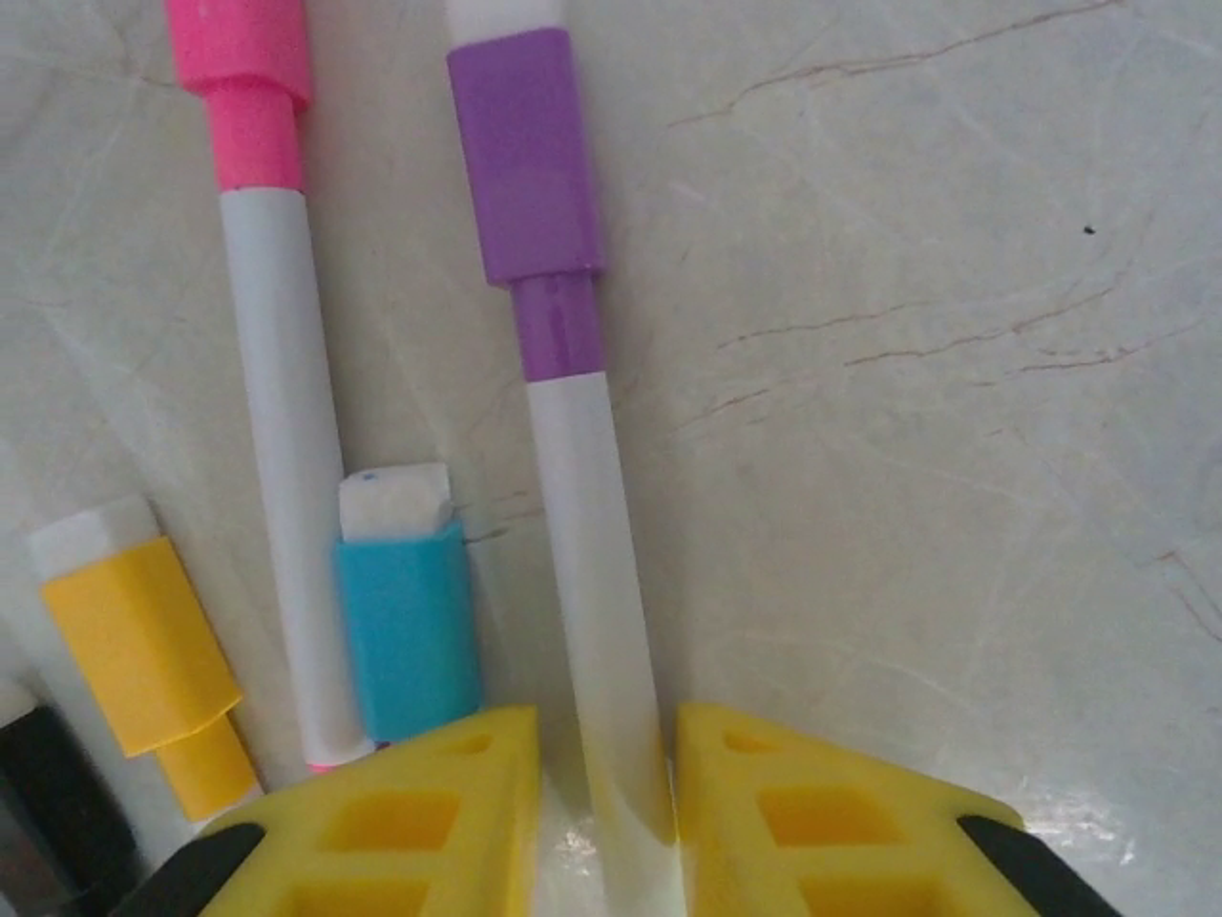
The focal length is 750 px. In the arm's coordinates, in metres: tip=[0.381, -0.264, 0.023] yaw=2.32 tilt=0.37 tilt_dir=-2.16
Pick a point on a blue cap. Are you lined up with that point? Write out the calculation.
Blue cap: pixel (405, 591)
Spot straight below the gripper: (606, 744)
Gap right in the picture ≈ -0.022 m
Gap up in the picture ≈ 0.020 m
Picture right, in the arm's axes = (cos(yaw), sin(yaw)) = (cos(2.32), sin(2.32)) = (-0.681, 0.732)
Picture up, in the arm's axes = (-sin(yaw), cos(yaw)) = (-0.732, -0.681)
Move = gap right × picture right + gap up × picture up = -0.022 × (-0.681, 0.732) + 0.020 × (-0.732, -0.681) = (0.000, -0.030) m
New position = tip + move = (0.381, -0.264) + (0.000, -0.030) = (0.381, -0.294) m
Length of the move = √(0.000² + (-0.030)²) = 0.030 m
Lined up (within 0.02 m)? 0.030 ≥ 0.02, so no
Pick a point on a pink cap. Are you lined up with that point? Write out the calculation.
Pink cap: pixel (239, 48)
Spot straight below the gripper: (606, 744)
Gap right in the picture ≈ -0.037 m
Gap up in the picture ≈ 0.079 m
Picture right, in the arm's axes = (cos(yaw), sin(yaw)) = (cos(2.32), sin(2.32)) = (-0.681, 0.732)
Picture up, in the arm's axes = (-sin(yaw), cos(yaw)) = (-0.732, -0.681)
Move = gap right × picture right + gap up × picture up = -0.037 × (-0.681, 0.732) + 0.079 × (-0.732, -0.681) = (-0.033, -0.081) m
New position = tip + move = (0.381, -0.264) + (-0.033, -0.081) = (0.348, -0.345) m
Length of the move = √((-0.033)² + (-0.081)²) = 0.087 m
Lined up (within 0.02 m)? 0.087 ≥ 0.02, so no
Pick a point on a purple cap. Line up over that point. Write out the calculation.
Purple cap: pixel (516, 85)
Spot straight below the gripper: (606, 744)
Gap right in the picture ≈ -0.008 m
Gap up in the picture ≈ 0.075 m
Picture right, in the arm's axes = (cos(yaw), sin(yaw)) = (cos(2.32), sin(2.32)) = (-0.681, 0.732)
Picture up, in the arm's axes = (-sin(yaw), cos(yaw)) = (-0.732, -0.681)
Move = gap right × picture right + gap up × picture up = -0.008 × (-0.681, 0.732) + 0.075 × (-0.732, -0.681) = (-0.049, -0.057) m
New position = tip + move = (0.381, -0.264) + (-0.049, -0.057) = (0.332, -0.321) m
Length of the move = √((-0.049)² + (-0.057)²) = 0.075 m
Already lined up (within 0.02 m)? 0.075 ≥ 0.02, so no
